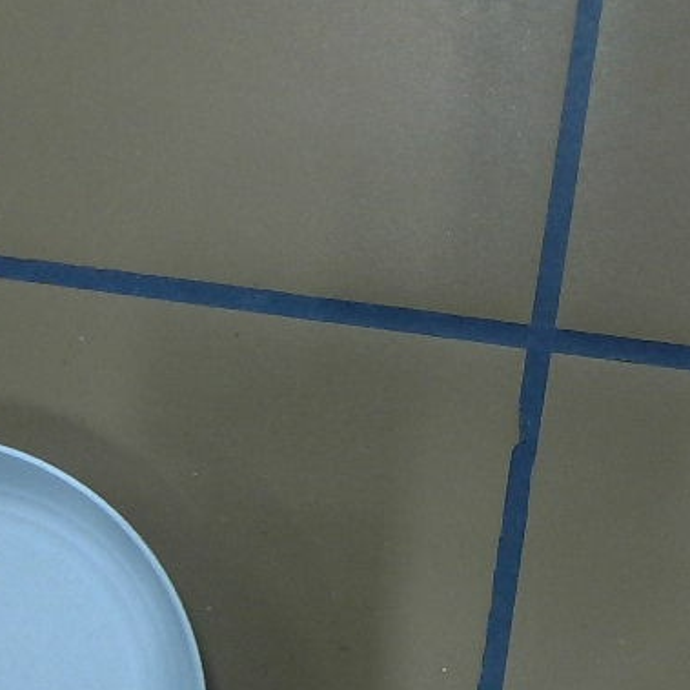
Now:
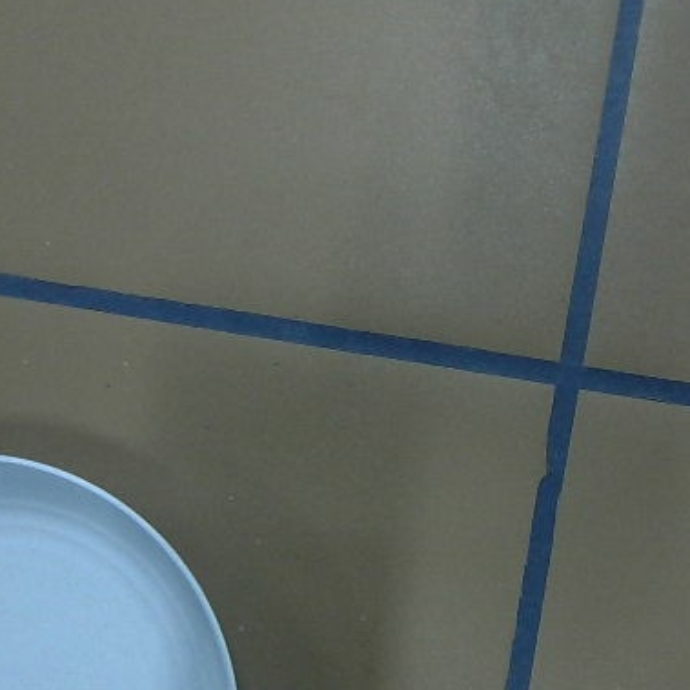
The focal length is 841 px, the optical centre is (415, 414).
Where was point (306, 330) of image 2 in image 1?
[268, 299]
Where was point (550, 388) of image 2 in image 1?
[521, 352]
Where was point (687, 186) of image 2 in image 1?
[660, 137]
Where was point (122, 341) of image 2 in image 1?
[78, 315]
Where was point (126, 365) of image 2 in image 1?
[83, 340]
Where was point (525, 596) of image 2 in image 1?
[500, 568]
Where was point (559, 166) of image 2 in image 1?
[526, 120]
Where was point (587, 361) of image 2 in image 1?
[559, 323]
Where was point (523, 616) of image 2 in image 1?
[499, 588]
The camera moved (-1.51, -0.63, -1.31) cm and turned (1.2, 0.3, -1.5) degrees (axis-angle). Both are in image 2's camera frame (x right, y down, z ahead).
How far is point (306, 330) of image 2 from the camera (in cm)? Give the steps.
Same point in image 1: (268, 299)
Lens distortion: small
Without the rotation = (268, 299) rotated by (-1.2, -0.3, 1.5) degrees = (267, 313)
Parallax in x = 267 - 306 = -39 px
Pixels from centre = 267 - 415 = -148 px
Depth = (focal length × move right - pixels from centre × move ahead) / parallax = (841 × (-1.51) - (-148) × (-1.31)) / (-39) = (-1269.91 - 193.88) / (-39) = -1463.79 / (-39) = 37.5 cm
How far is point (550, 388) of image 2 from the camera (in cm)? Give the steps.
Same point in image 1: (521, 352)
Lens distortion: small
Without the rotation = (521, 352) rotated by (-1.2, -0.3, 1.5) degrees = (518, 372)
Parallax in x = 518 - 550 = -32 px
Pixels from centre = 518 - 415 = 103 px
Depth = (focal length × move right - pixels from centre × move ahead) / parallax = (841 × (-1.51) - 103 × (-1.31)) / (-32) = (-1269.91 - (-134.93)) / (-32) = -1134.98 / (-32) = 35.5 cm
